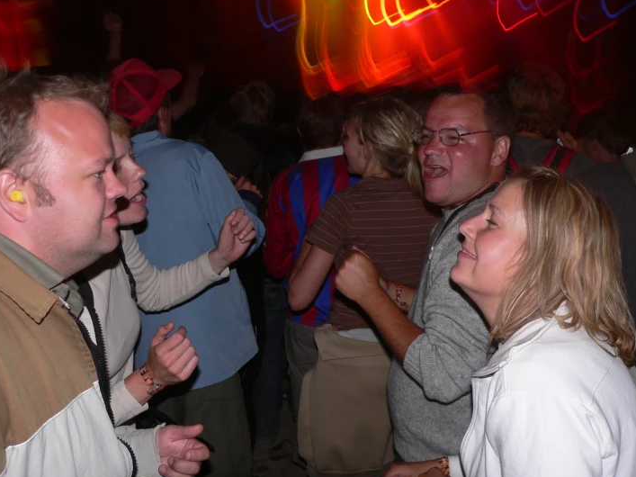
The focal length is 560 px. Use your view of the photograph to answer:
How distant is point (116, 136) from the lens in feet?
7.17

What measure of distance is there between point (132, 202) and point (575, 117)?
10685 millimetres

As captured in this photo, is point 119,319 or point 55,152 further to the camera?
point 119,319

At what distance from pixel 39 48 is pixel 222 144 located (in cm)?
685

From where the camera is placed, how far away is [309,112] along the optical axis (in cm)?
370

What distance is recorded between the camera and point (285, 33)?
12.9 metres

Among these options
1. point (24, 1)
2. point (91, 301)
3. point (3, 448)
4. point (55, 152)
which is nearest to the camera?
point (3, 448)

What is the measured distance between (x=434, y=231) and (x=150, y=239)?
55.0 inches

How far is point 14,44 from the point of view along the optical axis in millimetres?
8770

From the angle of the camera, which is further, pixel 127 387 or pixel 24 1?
pixel 24 1

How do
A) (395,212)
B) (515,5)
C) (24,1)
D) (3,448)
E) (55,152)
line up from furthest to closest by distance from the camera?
(515,5) → (24,1) → (395,212) → (55,152) → (3,448)

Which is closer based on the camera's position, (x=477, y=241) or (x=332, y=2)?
(x=477, y=241)

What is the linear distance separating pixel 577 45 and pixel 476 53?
2072mm

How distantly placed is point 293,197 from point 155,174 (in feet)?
3.09

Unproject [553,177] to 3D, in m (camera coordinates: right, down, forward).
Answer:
(0.67, -0.17, 1.58)

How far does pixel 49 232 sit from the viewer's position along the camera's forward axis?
143 centimetres

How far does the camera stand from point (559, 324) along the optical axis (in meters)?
1.42

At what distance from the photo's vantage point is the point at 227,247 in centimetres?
263

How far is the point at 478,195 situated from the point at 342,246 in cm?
83

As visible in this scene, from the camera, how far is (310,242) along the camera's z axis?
111 inches

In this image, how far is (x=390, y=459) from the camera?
313 centimetres

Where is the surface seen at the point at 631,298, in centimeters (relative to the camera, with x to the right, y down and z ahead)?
(154, 29, 276)

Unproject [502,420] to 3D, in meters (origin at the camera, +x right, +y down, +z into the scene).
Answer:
(0.43, 0.42, 1.30)
